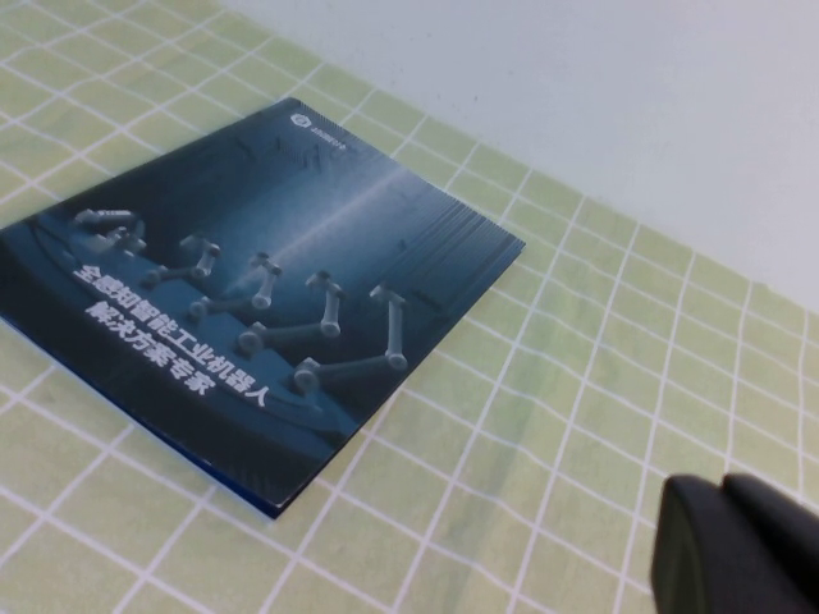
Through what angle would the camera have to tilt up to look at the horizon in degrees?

41

